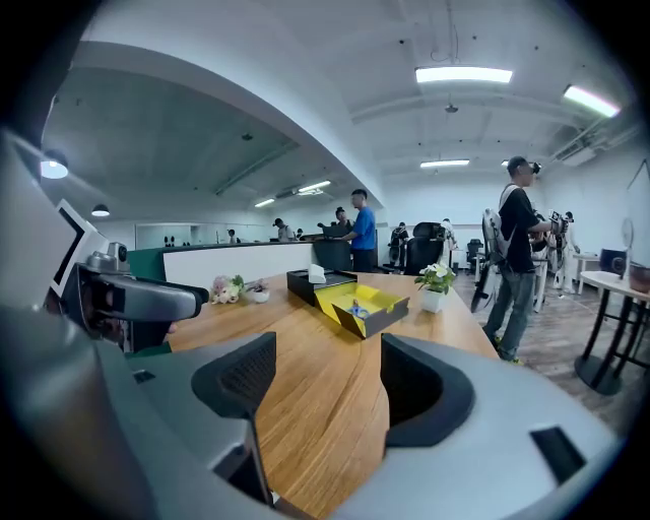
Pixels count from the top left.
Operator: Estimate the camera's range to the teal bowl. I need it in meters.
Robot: teal bowl not visible
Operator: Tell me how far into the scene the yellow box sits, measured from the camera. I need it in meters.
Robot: 0.48
